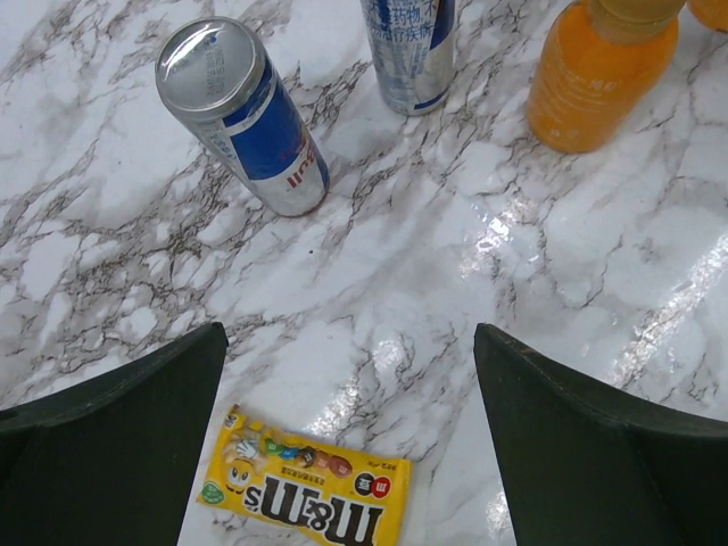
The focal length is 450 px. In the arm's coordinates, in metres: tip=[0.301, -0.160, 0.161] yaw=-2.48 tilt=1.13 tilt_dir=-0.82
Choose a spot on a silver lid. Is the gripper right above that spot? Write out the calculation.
Silver lid: at (211, 63)
Where the gripper would land: (396, 362)
Error right in the picture ~ -0.062 m
Error up in the picture ~ 0.118 m
Picture right, in the arm's axes = (cos(yaw), sin(yaw)) = (cos(-2.48), sin(-2.48)) = (-0.789, -0.614)
Picture up, in the arm's axes = (-sin(yaw), cos(yaw)) = (0.614, -0.789)
Move = error right * picture right + error up * picture up = -0.062 * (-0.789, -0.614) + 0.118 * (0.614, -0.789) = (0.121, -0.055) m
New position = tip + move = (0.301, -0.160) + (0.121, -0.055) = (0.422, -0.215) m
Length of the move = sqrt(0.121**2 + (-0.055)**2) = 0.133 m
Lined up (within 0.02 m)? 0.133 >= 0.02, so no
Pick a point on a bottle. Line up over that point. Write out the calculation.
Bottle: at (607, 48)
Where the gripper would land: (396, 362)
Error right in the picture ~ 0.116 m
Error up in the picture ~ 0.143 m
Picture right, in the arm's axes = (cos(yaw), sin(yaw)) = (cos(-2.48), sin(-2.48)) = (-0.789, -0.614)
Picture up, in the arm's axes = (-sin(yaw), cos(yaw)) = (0.614, -0.789)
Move = error right * picture right + error up * picture up = 0.116 * (-0.789, -0.614) + 0.143 * (0.614, -0.789) = (-0.004, -0.184) m
New position = tip + move = (0.301, -0.160) + (-0.004, -0.184) = (0.297, -0.344) m
Length of the move = sqrt((-0.004)**2 + (-0.184)**2) = 0.184 m
Lined up to begin with (within 0.02 m)? 0.184 >= 0.02, so no
